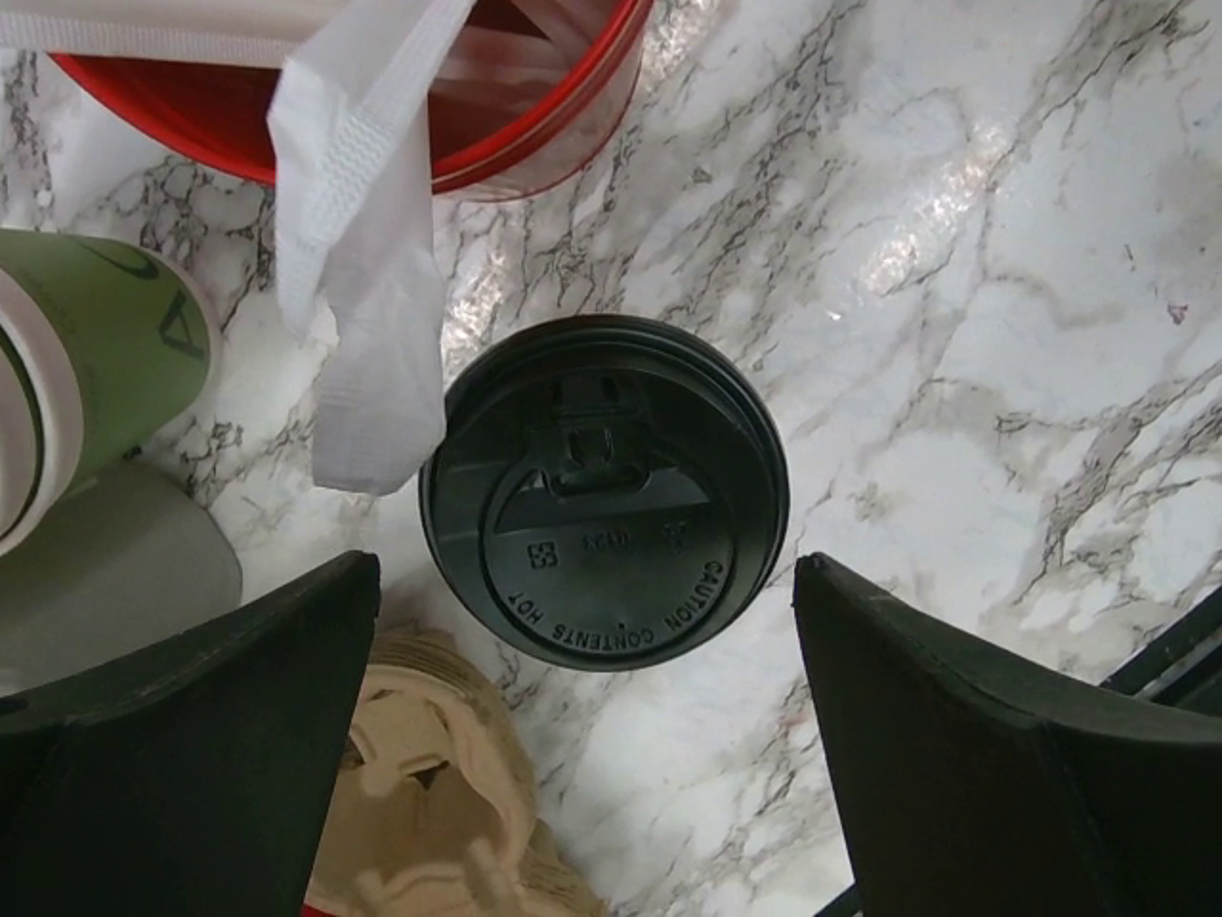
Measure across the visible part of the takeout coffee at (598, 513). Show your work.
True size ~ 8.6 cm
Edge pixels: (545, 660), (668, 324)
Apparent size = sqrt((668 - 545)**2 + (660 - 324)**2) = 358 px
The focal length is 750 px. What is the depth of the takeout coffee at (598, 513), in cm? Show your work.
Distance from the camera = focal length * true size / apparent size = 750 * 8.6 / 358 = 18.0 cm
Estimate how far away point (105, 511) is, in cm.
25.6
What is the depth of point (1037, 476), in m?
0.295
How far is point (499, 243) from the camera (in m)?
0.265
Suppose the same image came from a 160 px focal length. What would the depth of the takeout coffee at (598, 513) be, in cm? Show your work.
Distance from the camera = focal length * true size / apparent size = 160 * 8.6 / 358 = 3.8 cm
